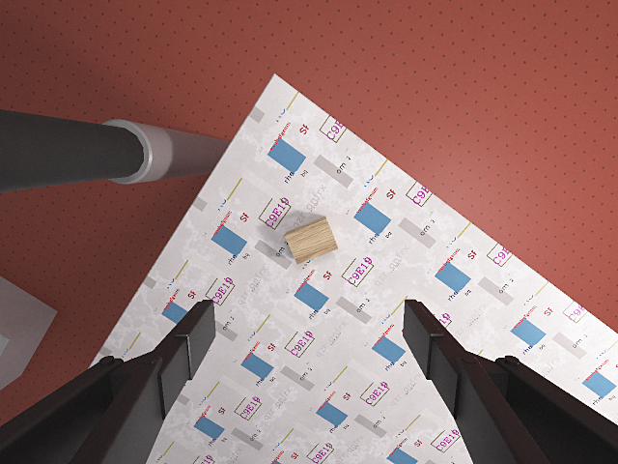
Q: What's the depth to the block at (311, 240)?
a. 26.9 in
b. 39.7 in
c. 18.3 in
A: c
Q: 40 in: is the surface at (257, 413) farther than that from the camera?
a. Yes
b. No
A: b
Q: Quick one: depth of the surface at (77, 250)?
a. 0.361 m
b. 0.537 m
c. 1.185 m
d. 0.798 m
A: c
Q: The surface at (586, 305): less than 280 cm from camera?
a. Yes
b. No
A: a
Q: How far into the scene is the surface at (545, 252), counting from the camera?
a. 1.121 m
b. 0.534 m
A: a
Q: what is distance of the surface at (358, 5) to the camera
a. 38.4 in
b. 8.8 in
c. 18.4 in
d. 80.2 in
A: a
